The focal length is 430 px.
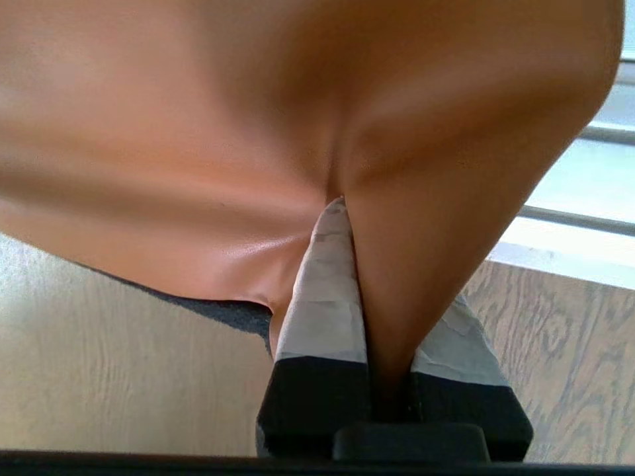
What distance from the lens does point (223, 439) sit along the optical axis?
1.314 feet

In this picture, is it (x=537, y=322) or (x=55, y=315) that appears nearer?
(x=537, y=322)

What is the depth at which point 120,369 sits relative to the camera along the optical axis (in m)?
0.410

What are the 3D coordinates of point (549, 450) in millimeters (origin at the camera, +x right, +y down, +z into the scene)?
(171, 157, 306)

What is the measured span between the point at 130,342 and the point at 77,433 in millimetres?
168

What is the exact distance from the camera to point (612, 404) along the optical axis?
0.930 feet

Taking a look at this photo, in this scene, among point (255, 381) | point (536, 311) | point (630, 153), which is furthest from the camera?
point (255, 381)

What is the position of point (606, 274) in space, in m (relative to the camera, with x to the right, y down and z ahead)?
(0.140, 0.018, 0.200)

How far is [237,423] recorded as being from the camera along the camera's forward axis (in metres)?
0.388

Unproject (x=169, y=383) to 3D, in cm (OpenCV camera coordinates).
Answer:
(-13.6, 13.4, 39.6)

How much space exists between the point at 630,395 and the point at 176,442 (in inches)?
15.35

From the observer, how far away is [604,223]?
0.627 ft

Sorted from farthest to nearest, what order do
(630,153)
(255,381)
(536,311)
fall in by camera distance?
(255,381) > (536,311) > (630,153)

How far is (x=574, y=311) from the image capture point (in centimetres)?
26.8

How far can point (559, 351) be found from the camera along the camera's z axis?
0.280 meters

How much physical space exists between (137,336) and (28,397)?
0.659 feet

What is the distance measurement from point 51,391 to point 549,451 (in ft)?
1.569

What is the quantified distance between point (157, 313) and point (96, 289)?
0.204ft

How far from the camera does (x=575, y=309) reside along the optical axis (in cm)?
26.8

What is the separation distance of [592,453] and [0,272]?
523 millimetres

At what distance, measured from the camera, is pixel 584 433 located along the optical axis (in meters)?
0.295

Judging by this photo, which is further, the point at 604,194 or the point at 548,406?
the point at 548,406

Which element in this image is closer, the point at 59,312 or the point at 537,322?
the point at 537,322
